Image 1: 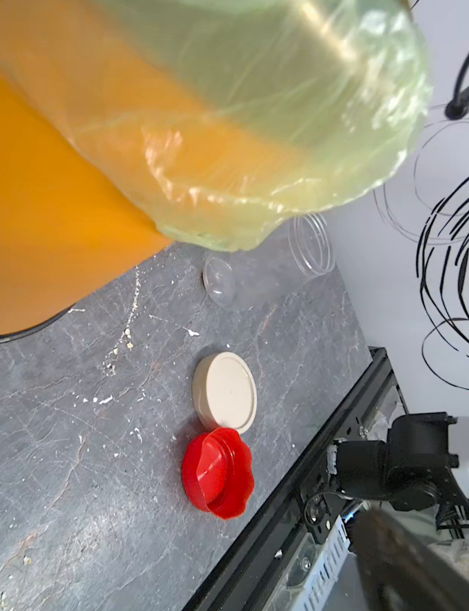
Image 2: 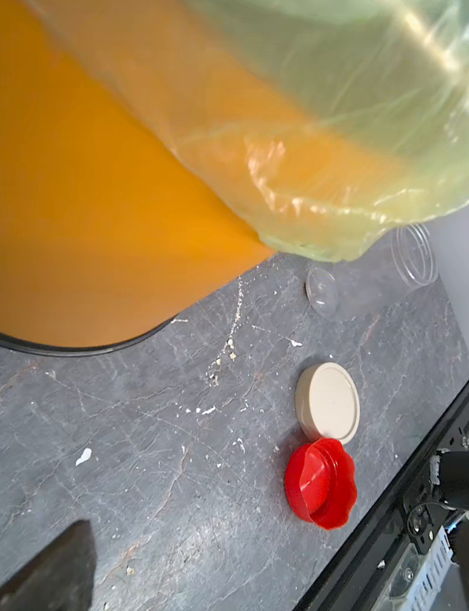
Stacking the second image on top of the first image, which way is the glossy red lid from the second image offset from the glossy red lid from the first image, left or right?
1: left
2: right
2
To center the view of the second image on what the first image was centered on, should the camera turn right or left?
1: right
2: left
1
